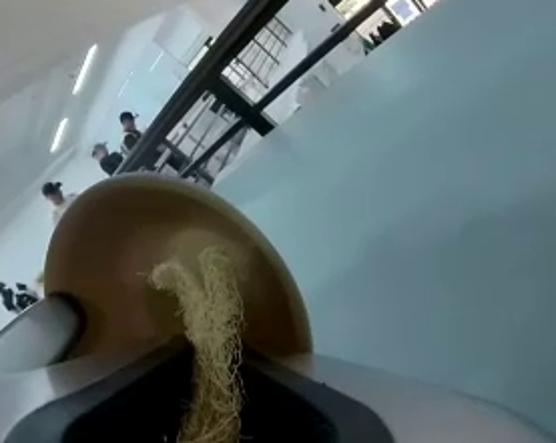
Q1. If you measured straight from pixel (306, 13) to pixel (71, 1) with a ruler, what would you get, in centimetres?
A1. 520.9 centimetres

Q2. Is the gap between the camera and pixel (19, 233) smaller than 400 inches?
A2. Yes

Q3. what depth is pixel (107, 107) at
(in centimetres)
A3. 528.0 centimetres

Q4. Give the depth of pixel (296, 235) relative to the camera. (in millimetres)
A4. 399 millimetres

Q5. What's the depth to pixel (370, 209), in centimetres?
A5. 32.8 centimetres

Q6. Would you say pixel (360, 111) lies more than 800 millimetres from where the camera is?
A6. No

